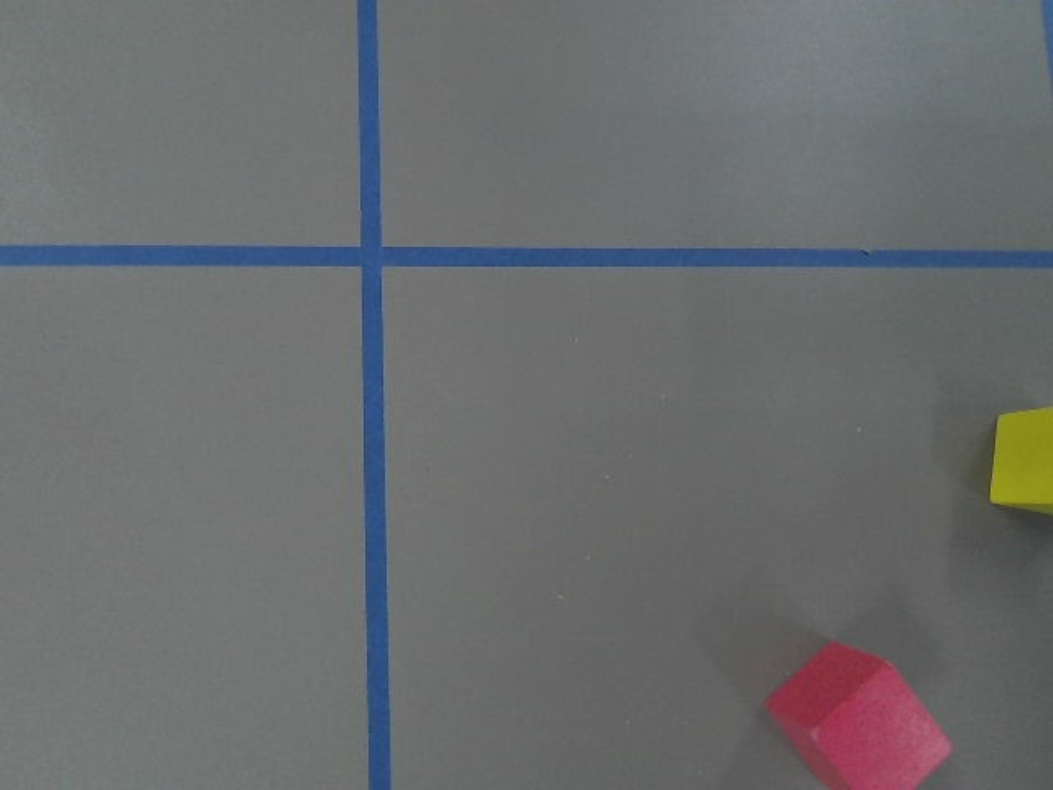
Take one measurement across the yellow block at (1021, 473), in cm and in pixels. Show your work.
Actual span: about 5.0 cm
Endpoints: (1021, 412), (1021, 507)
Span in the image = 507 - 412 = 95 px
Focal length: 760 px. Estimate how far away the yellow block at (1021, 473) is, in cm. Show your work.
Distance = focal length * actual span / span in the image = 760 * 5.0 / 95 = 40.0 cm
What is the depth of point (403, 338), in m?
0.37
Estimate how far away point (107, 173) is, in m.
0.36
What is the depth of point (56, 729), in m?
0.34
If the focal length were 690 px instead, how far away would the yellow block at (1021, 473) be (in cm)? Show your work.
Distance = focal length * actual span / span in the image = 690 * 5.0 / 95 = 36.3 cm
